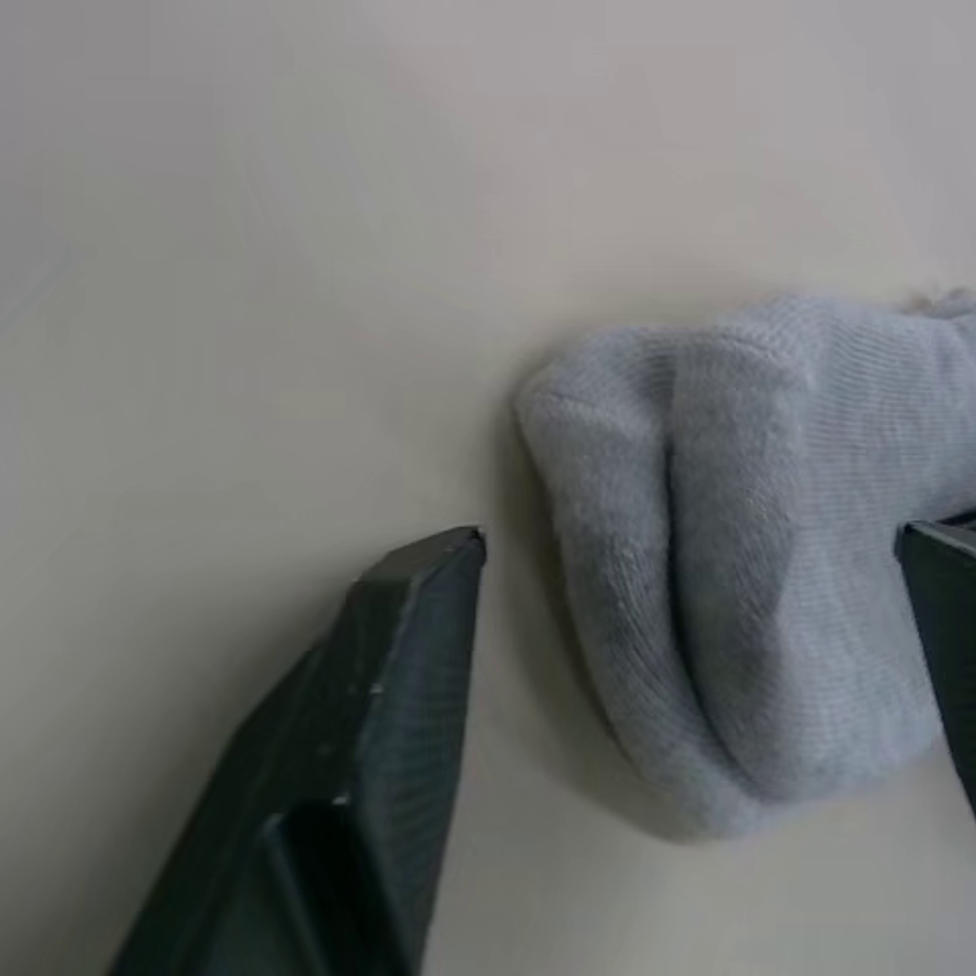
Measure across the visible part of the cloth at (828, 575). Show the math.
Real size: about 7.0 cm
Edges: (778, 302), (867, 781)
Apparent size = sqrt((867 - 778)^2 + (781 - 302)^2) = 487 px
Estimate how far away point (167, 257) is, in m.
0.09
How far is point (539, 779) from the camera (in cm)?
10.6
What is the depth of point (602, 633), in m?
0.10
